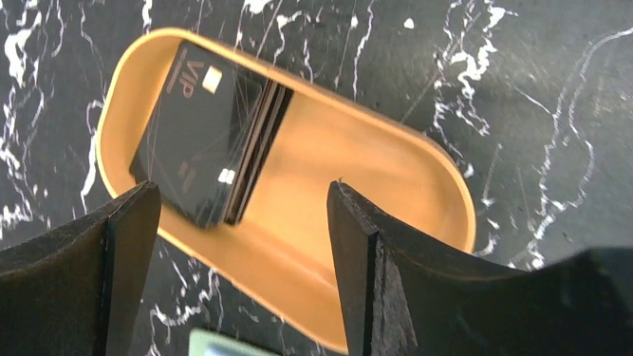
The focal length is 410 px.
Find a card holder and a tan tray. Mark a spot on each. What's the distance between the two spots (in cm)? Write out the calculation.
Card holder: pixel (221, 105), depth ~ 21.1 cm
Tan tray: pixel (338, 142), depth ~ 21.3 cm
Offset in the image plane ~ 6.3 cm
Depth offset = 21.3 - 21.1 = 0.2 cm
Distance = sqrt(offset in the image plane**2 + depth offset**2) = sqrt(6.3**2 + 0.2**2) = 6.3 cm
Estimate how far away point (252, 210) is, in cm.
23.6
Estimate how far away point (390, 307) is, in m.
0.084
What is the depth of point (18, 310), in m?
0.064
